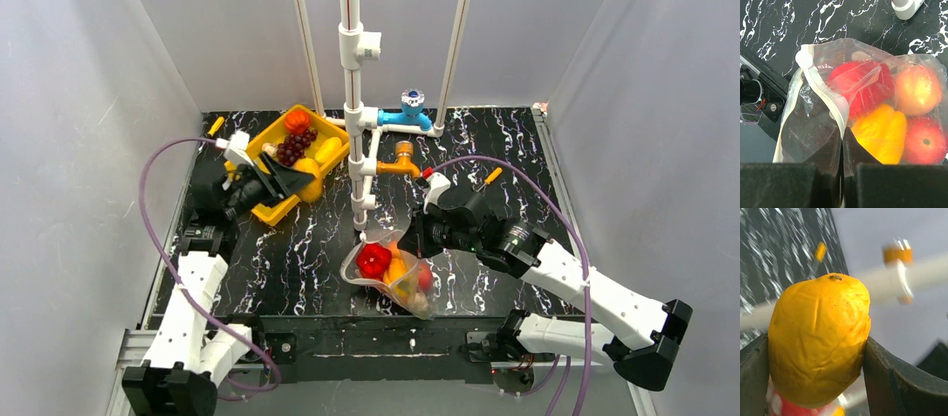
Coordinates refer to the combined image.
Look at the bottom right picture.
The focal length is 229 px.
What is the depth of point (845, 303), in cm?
11.8
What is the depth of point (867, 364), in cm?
11.8
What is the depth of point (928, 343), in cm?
80.1
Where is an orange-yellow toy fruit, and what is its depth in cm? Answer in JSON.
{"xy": [819, 314], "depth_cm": 11.5}
